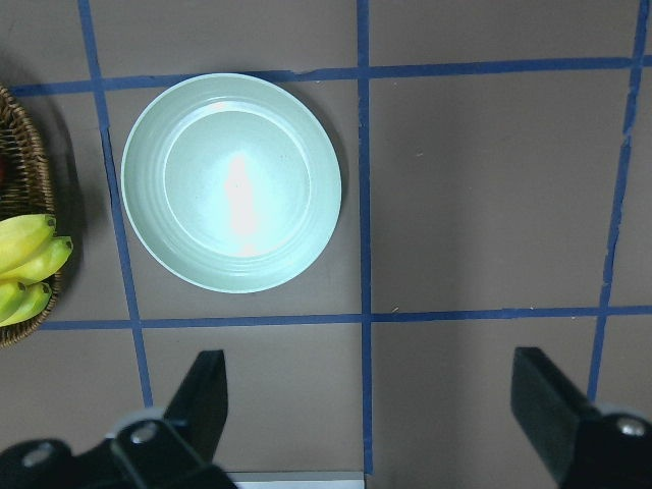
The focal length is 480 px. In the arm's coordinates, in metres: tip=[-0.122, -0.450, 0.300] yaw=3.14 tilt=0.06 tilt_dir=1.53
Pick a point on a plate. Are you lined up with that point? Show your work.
Plate: at (231, 185)
Going straight down, the gripper lands at: (353, 199)
Gap right in the picture ≈ -0.114 m
Gap up in the picture ≈ 0.016 m
Picture right, in the arm's axes = (cos(yaw), sin(yaw)) = (cos(3.14), sin(3.14)) = (-1.000, 0.002)
Picture up, in the arm's axes = (-sin(yaw), cos(yaw)) = (-0.002, -1.000)
Move = gap right × picture right + gap up × picture up = -0.114 × (-1.000, 0.002) + 0.016 × (-0.002, -1.000) = (0.114, -0.016) m
New position = tip + move = (-0.122, -0.450) + (0.114, -0.016) = (-0.008, -0.466) m
Distance to move = √(0.114² + (-0.016)²) = 0.115 m
Lined up (within 0.02 m)? 0.115 ≥ 0.02, so no
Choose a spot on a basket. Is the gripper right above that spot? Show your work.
Basket: at (25, 191)
Going straight down, the gripper lands at: (353, 199)
Gap right in the picture ≈ -0.306 m
Gap up in the picture ≈ 0.017 m
Picture right, in the arm's axes = (cos(yaw), sin(yaw)) = (cos(3.14), sin(3.14)) = (-1.000, 0.002)
Picture up, in the arm's axes = (-sin(yaw), cos(yaw)) = (-0.002, -1.000)
Move = gap right × picture right + gap up × picture up = -0.306 × (-1.000, 0.002) + 0.017 × (-0.002, -1.000) = (0.306, -0.018) m
New position = tip + move = (-0.122, -0.450) + (0.306, -0.018) = (0.184, -0.468) m
Distance to move = √(0.306² + (-0.018)²) = 0.307 m
Lined up (within 0.02 m)? 0.307 ≥ 0.02, so no
